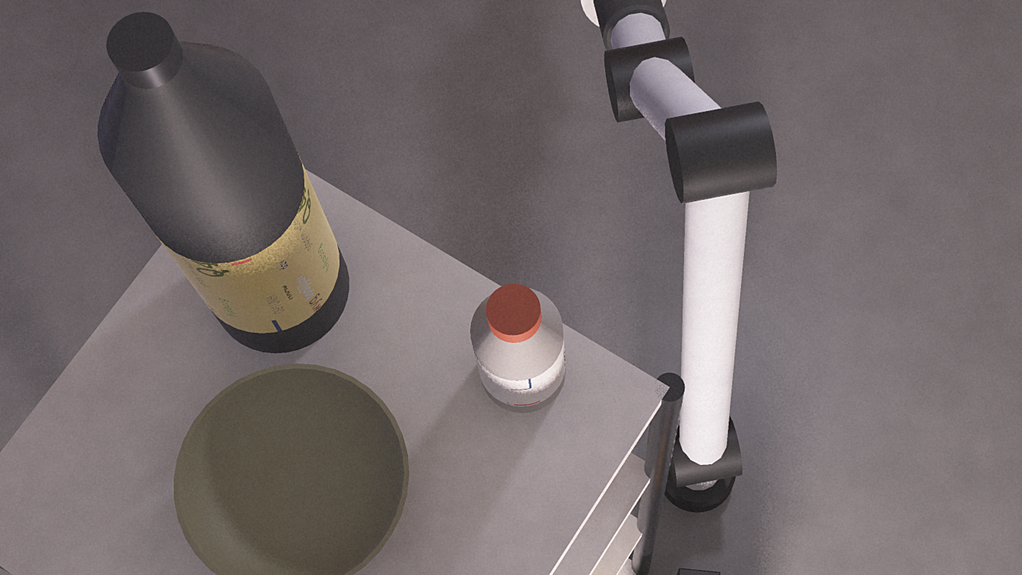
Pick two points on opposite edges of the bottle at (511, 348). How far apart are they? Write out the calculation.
Actual span ≈ 5.1 cm
Edge pixels: (474, 352), (563, 344)
Span in the image = √((563 - 474)² + (352 - 344)²) = 89 px
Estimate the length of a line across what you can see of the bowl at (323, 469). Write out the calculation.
Actual span ≈ 13.6 cm
Edge pixels: (175, 469), (408, 469)
Span in the image = 408 - 175 = 233 px
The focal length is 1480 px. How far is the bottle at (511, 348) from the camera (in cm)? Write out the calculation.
Distance from the camera = focal length · actual span / span in the image = 1480 · 5.1 / 89 = 84.8 cm
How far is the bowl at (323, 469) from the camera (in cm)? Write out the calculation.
Distance from the camera = focal length · actual span / span in the image = 1480 · 13.6 / 233 = 86.4 cm
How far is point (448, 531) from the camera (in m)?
0.88
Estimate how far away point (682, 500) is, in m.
1.50
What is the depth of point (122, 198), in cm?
169.0
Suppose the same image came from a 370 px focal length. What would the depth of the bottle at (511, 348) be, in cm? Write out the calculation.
Distance from the camera = focal length · actual span / span in the image = 370 · 5.1 / 89 = 21.2 cm
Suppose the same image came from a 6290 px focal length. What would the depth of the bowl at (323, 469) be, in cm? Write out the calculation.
Distance from the camera = focal length · actual span / span in the image = 6290 · 13.6 / 233 = 367.1 cm
